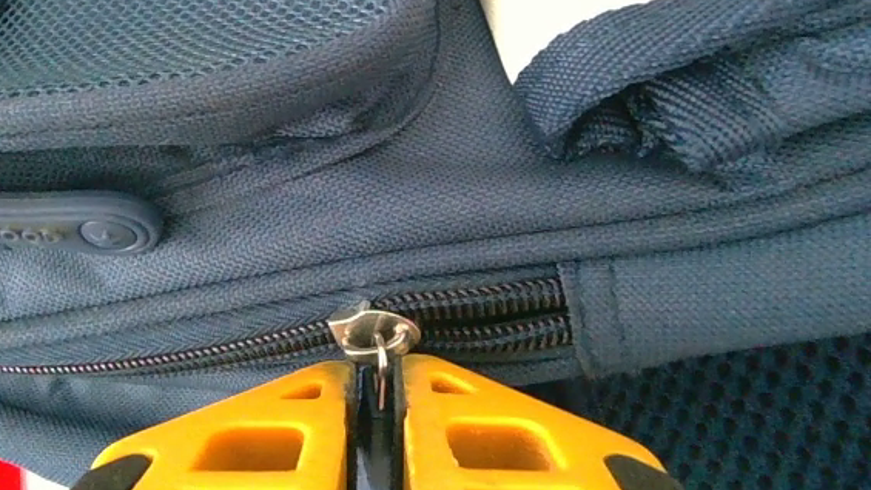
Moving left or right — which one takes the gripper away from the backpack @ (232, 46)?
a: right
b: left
a

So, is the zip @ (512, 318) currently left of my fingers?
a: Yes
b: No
b

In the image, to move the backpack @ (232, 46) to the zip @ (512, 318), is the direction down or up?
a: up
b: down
b

